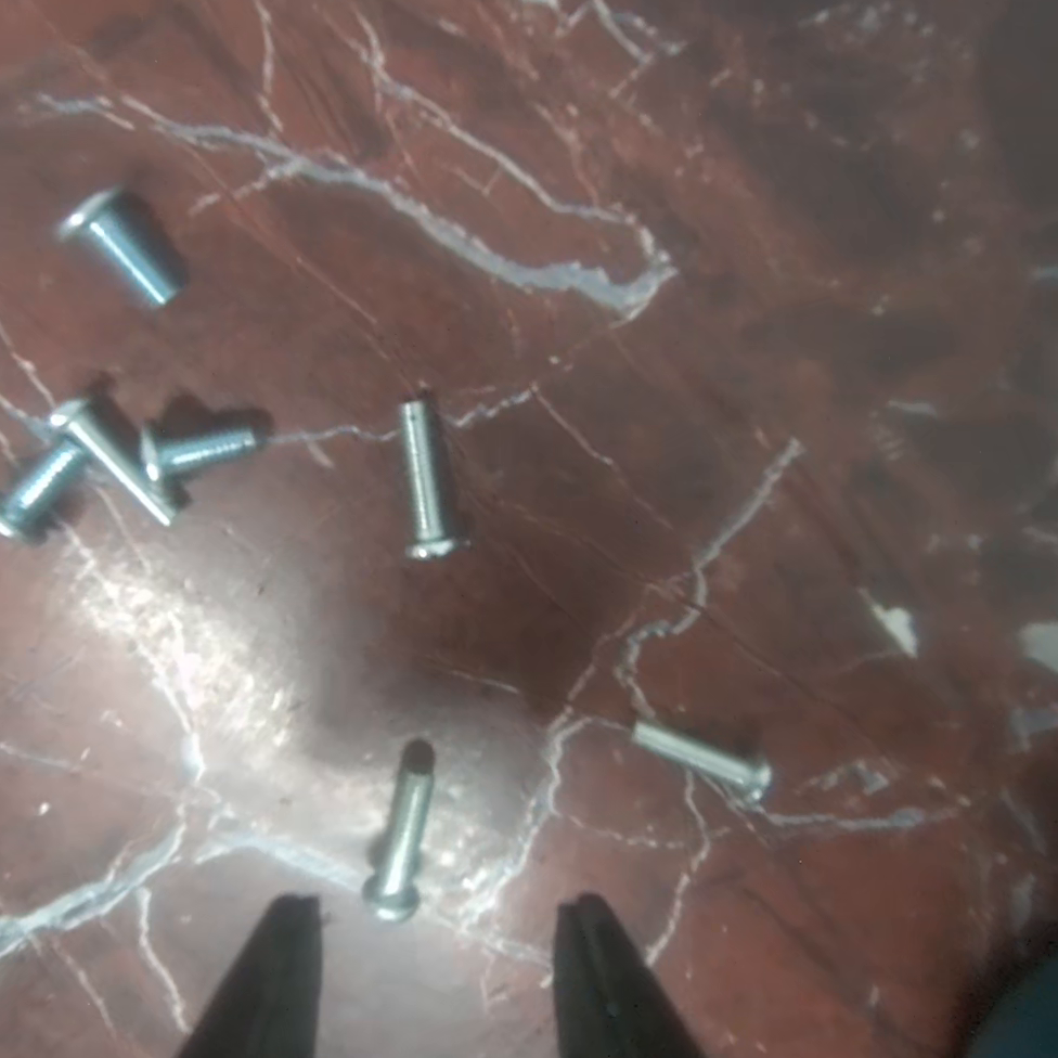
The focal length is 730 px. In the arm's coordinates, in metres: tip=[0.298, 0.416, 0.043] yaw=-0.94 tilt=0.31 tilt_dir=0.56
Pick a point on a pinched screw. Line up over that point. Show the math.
Pinched screw: pixel (389, 892)
Going straight down, the gripper lands at: (435, 807)
Error right in the picture ≈ -0.008 m
Error up in the picture ≈ -0.015 m
Picture right, in the arm's axes = (cos(yaw), sin(yaw)) = (cos(-0.94), sin(-0.94)) = (0.590, -0.808)
Picture up, in the arm's axes = (-sin(yaw), cos(yaw)) = (0.808, 0.590)
Move = error right × picture right + error up × picture up = -0.008 × (0.590, -0.808) + (-0.015) × (0.808, 0.590) = (-0.017, -0.002) m
Goal = tip + move = (0.298, 0.416) + (-0.017, -0.002) = (0.281, 0.414) m
Length of the move = √((-0.017)² + (-0.002)²) = 0.017 m
Already lined up (within 0.02 m)? 0.017 < 0.02, so yes
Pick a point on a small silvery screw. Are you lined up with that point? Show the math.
Small silvery screw: pixel (744, 775)
Going straight down, the gripper lands at: (435, 807)
Error right in the picture ≈ 0.049 m
Error up in the picture ≈ 0.008 m
Picture right, in the arm's axes = (cos(yaw), sin(yaw)) = (cos(-0.94), sin(-0.94)) = (0.590, -0.808)
Picture up, in the arm's axes = (-sin(yaw), cos(yaw)) = (0.808, 0.590)
Move = error right × picture right + error up × picture up = 0.049 × (0.590, -0.808) + 0.008 × (0.808, 0.590) = (0.035, -0.035) m
Goal = tip + move = (0.298, 0.416) + (0.035, -0.035) = (0.333, 0.381) m
Length of the move = √(0.035² + (-0.035)²) = 0.049 m
Lined up (within 0.02 m)? 0.049 ≥ 0.02, so no
